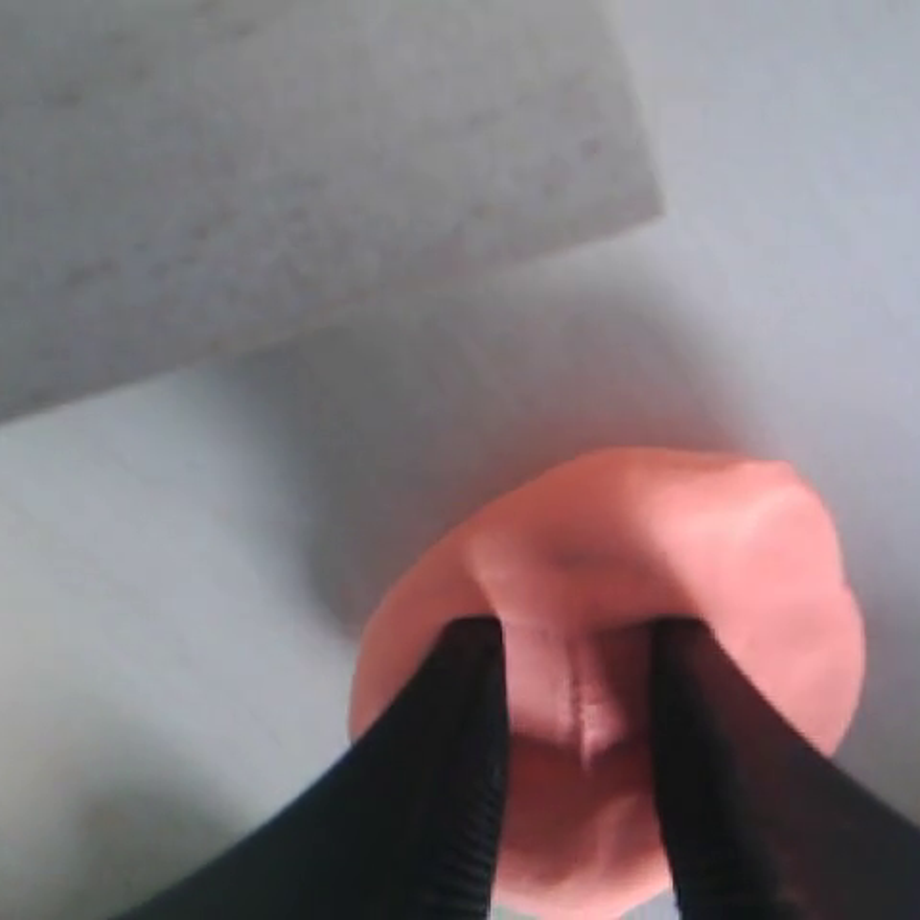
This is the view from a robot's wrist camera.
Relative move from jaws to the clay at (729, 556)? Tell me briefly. Move the gripper 17 mm to the right, 19 mm up and 0 mm forward.
